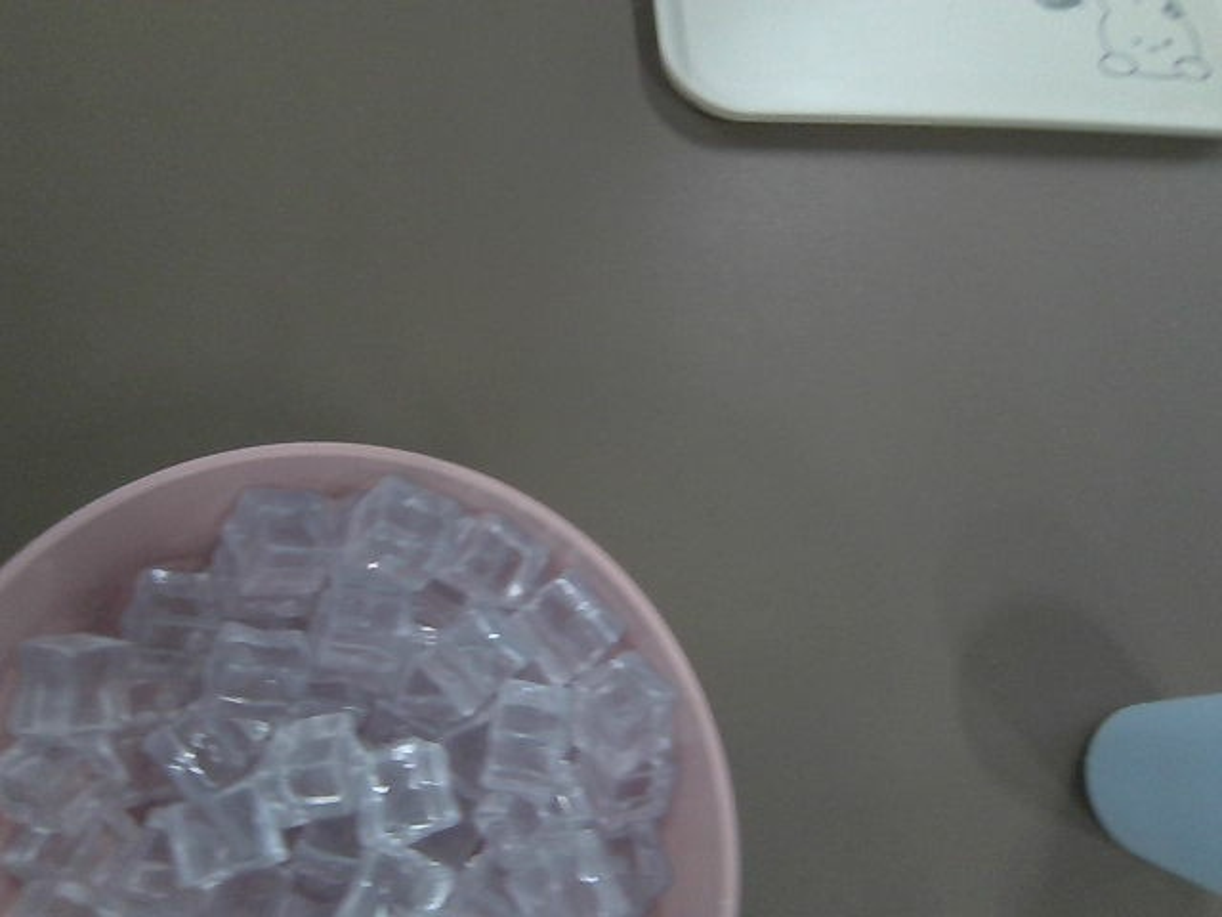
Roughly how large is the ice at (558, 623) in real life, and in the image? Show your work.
Physical size ≈ 2.3 cm
Opposite edges: (534, 599), (595, 660)
Apparent size = √((595 − 534)² + (660 − 599)²) = 86 px
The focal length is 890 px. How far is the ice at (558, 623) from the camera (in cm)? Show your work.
Distance from the camera = focal length × physical size / apparent size = 890 × 2.3 / 86 = 23.8 cm
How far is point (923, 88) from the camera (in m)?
0.397
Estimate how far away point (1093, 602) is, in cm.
35.7
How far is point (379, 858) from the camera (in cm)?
24.2
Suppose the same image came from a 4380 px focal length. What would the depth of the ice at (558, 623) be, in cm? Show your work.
Distance from the camera = focal length × physical size / apparent size = 4380 × 2.3 / 86 = 117.1 cm
